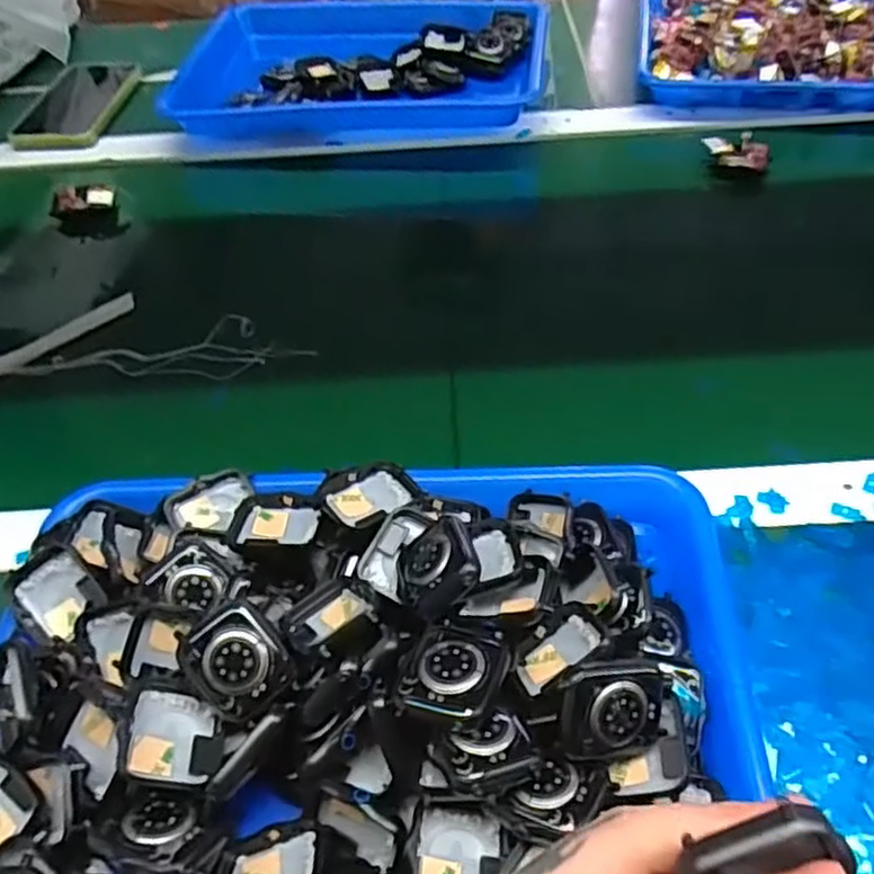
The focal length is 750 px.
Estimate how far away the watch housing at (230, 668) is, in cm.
30.1
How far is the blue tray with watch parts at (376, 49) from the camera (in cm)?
72.7
